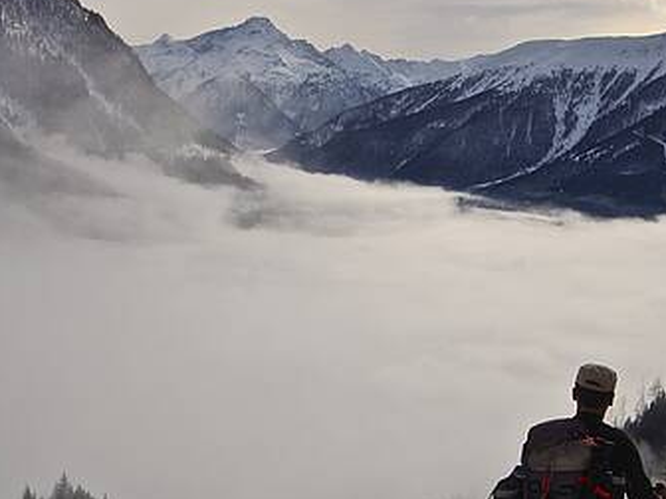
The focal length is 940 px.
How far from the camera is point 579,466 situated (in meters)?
6.99

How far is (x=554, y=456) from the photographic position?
706 cm

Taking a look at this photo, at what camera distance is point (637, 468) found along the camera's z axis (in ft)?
23.1

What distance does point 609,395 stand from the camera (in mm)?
7110

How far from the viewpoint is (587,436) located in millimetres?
7130

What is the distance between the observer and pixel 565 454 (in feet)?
23.1

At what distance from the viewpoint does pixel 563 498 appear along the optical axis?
7018mm
